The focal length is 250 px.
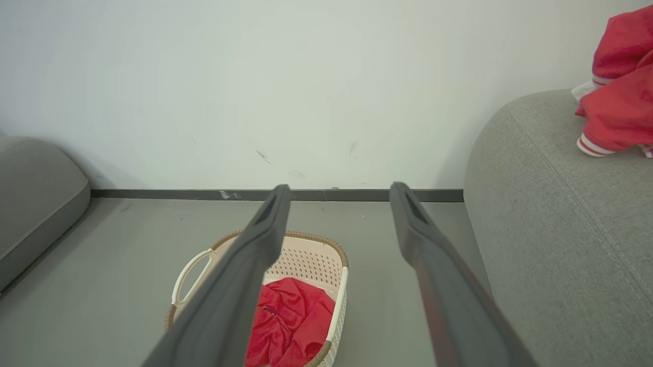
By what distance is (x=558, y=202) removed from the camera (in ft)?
0.85

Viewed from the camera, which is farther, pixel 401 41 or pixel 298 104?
pixel 298 104

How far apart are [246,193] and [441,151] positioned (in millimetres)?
575

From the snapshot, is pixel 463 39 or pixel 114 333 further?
pixel 114 333

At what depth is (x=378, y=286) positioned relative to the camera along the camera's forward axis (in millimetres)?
544

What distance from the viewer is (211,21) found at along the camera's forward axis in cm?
48.3

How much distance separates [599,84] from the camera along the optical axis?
0.903 ft

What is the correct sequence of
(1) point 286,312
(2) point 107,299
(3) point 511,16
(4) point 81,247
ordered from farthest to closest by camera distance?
(4) point 81,247 > (2) point 107,299 > (1) point 286,312 > (3) point 511,16

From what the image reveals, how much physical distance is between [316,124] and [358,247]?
1.028ft

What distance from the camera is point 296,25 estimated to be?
460 mm

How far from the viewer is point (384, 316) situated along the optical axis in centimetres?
49.4

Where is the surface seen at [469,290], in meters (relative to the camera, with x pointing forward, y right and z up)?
(0.063, 0.035, -0.027)

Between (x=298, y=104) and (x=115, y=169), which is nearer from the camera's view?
(x=298, y=104)

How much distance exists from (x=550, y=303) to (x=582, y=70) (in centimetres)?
41.2

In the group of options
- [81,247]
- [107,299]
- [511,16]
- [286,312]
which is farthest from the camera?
[81,247]

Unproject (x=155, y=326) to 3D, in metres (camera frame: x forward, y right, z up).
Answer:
(0.552, -0.381, -0.324)

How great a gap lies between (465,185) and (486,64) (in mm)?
230

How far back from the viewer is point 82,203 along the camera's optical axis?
90.1cm

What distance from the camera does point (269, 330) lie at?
0.47 meters

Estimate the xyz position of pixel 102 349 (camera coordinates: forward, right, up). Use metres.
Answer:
(0.525, -0.490, -0.369)

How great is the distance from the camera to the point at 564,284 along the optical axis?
0.756ft

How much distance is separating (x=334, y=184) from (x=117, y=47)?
0.61 m

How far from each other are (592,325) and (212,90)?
70.2cm
